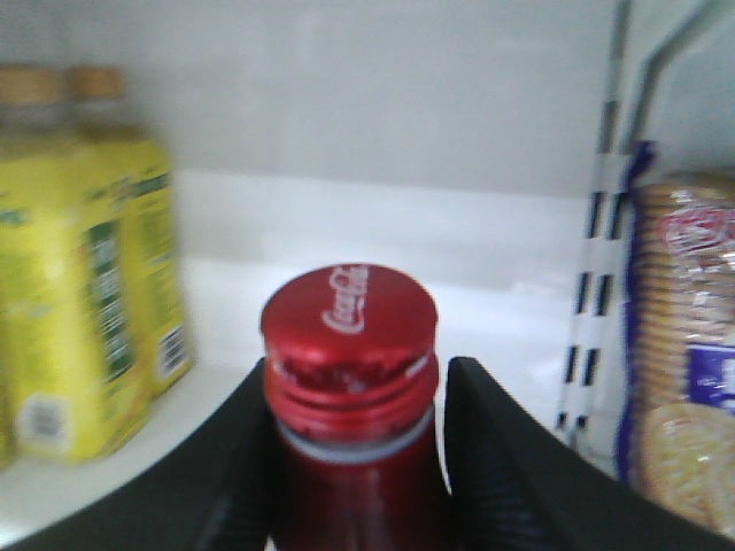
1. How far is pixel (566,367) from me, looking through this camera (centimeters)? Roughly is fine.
36 centimeters
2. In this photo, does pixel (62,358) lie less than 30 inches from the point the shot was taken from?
yep
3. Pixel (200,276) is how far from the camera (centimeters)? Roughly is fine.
41 centimeters
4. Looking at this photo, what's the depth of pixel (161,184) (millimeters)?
374 millimeters
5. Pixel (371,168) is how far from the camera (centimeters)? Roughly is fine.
35 centimeters
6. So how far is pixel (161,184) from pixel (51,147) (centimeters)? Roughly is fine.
9 centimeters
